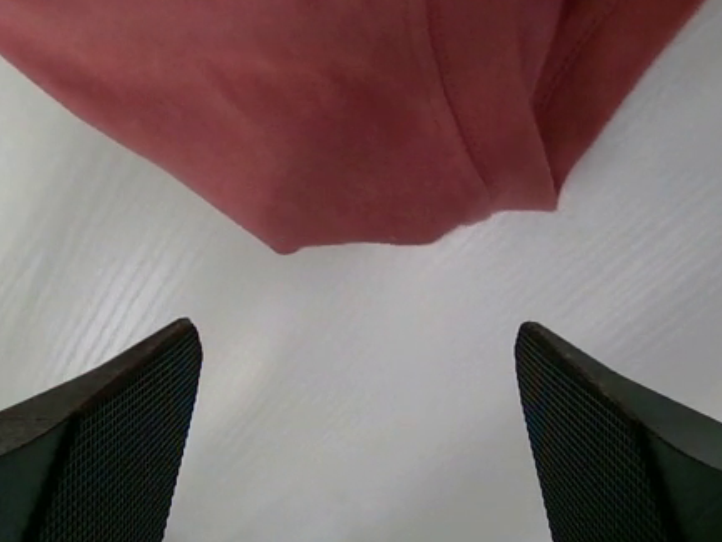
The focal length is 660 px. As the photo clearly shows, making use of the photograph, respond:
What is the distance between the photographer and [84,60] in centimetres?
16.3

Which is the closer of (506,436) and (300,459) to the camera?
(506,436)

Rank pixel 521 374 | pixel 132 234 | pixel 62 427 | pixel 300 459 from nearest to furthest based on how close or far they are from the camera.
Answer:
pixel 62 427, pixel 521 374, pixel 132 234, pixel 300 459

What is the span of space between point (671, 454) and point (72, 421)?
0.077 metres

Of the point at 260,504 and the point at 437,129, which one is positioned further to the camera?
the point at 260,504

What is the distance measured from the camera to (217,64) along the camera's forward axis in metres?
0.160

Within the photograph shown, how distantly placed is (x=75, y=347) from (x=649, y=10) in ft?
0.758

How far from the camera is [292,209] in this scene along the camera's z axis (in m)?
0.173

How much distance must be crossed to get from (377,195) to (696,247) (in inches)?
4.02

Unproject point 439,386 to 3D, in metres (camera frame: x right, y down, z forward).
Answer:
(0.029, 0.042, 0.241)

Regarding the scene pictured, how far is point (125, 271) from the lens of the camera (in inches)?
9.26

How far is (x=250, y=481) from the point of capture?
28.7 centimetres

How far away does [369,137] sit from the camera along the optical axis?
0.527ft

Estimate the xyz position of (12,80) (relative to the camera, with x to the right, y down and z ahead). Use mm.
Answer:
(-109, -60, 202)

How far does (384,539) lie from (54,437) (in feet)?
0.781

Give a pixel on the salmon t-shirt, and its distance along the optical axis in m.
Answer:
(299,22), 0.151 m

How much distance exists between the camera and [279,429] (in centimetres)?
26.6

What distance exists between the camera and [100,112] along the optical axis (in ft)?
0.559
